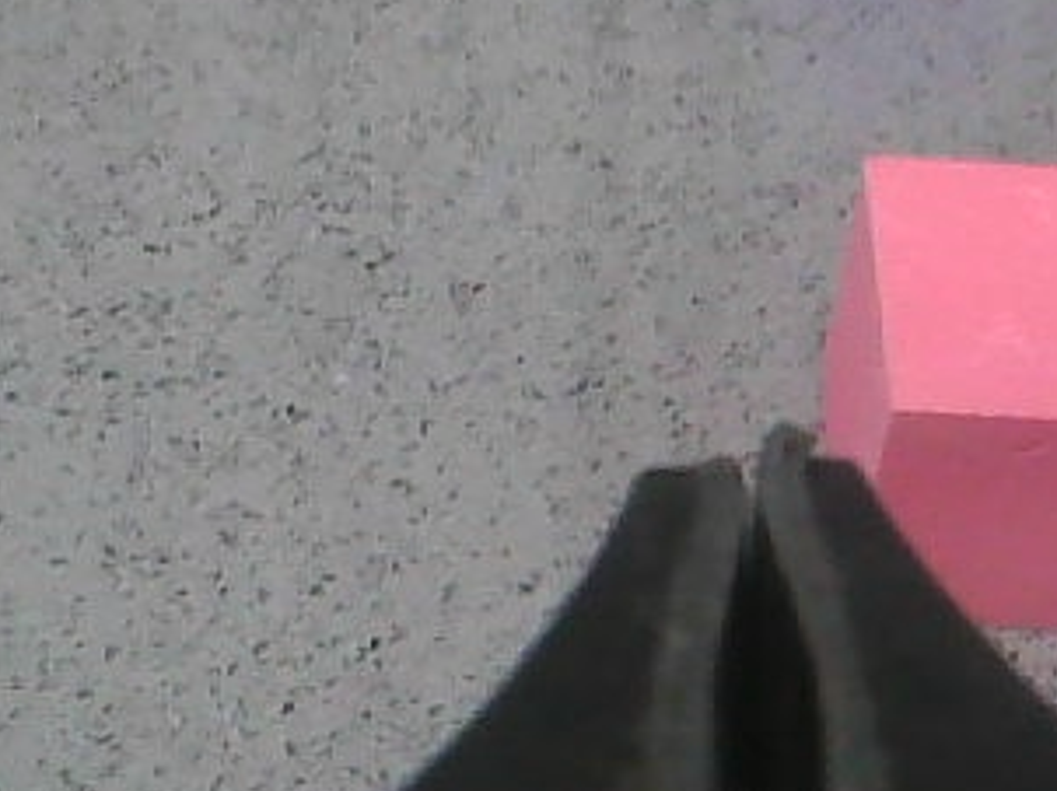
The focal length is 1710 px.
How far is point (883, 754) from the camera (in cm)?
8.0
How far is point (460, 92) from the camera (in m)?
0.403
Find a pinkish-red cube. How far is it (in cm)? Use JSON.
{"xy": [1041, 393], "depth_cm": 27.1}
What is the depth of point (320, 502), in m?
0.316
